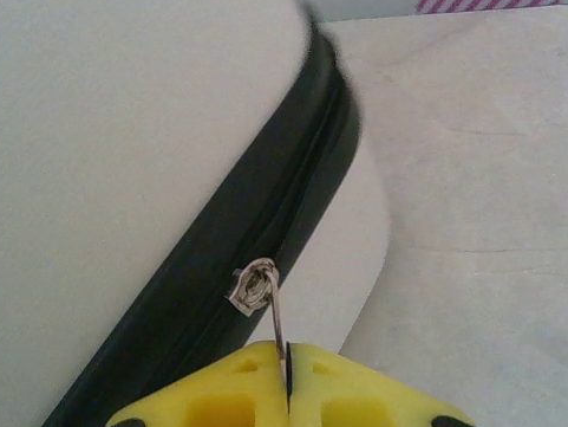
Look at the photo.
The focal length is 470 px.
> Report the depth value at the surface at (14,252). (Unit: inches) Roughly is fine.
3 in or so.
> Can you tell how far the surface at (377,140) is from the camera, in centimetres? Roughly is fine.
26 cm from the camera.
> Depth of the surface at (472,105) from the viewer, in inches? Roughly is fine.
10 in.
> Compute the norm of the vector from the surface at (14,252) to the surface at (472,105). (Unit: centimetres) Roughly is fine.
roughly 23 cm
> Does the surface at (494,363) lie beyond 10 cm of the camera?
Yes
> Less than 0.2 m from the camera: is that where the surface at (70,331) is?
Yes
